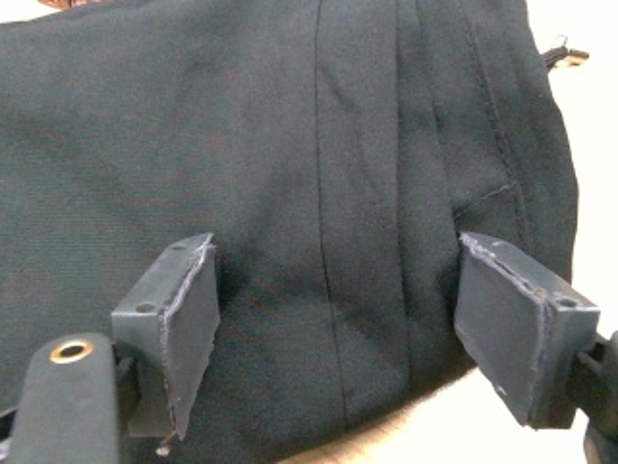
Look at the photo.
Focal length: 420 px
Not the pixel distance, the real one: how far is the spot at pixel (x=290, y=368) from the spot at pixel (x=533, y=118)?
1: 108 mm
2: 11 mm
3: 23 mm
4: 50 mm
Answer:
1: 108 mm
Not the pixel distance, the real one: how far is the spot at pixel (x=373, y=356) from the spot at pixel (x=393, y=236)?
1: 31 mm
2: 54 mm
3: 18 mm
Answer:
1: 31 mm
Not the pixel distance, the real one: how far is the spot at pixel (x=246, y=393) from the spot at pixel (x=116, y=47)?
1: 230 mm
2: 55 mm
3: 113 mm
Answer:
3: 113 mm
Depth estimate for the spot at pixel (x=290, y=368), please.
1: 108 mm
2: 210 mm
3: 28 mm
4: 55 mm
Answer:
1: 108 mm
Who's closer to the camera, the spot at pixel (x=116, y=47) or the spot at pixel (x=246, y=393)?
1: the spot at pixel (x=246, y=393)
2: the spot at pixel (x=116, y=47)
Answer:
1: the spot at pixel (x=246, y=393)
